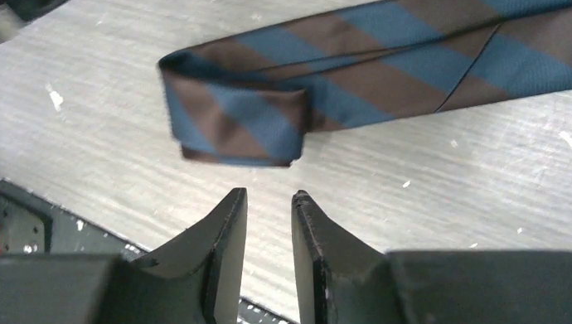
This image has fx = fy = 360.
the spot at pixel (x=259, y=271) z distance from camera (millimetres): 258
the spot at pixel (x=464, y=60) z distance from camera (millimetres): 165
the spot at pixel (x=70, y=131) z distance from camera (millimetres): 283
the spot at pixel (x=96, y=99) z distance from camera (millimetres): 264
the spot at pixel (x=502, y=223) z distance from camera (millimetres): 194
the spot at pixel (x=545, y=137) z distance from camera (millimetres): 176
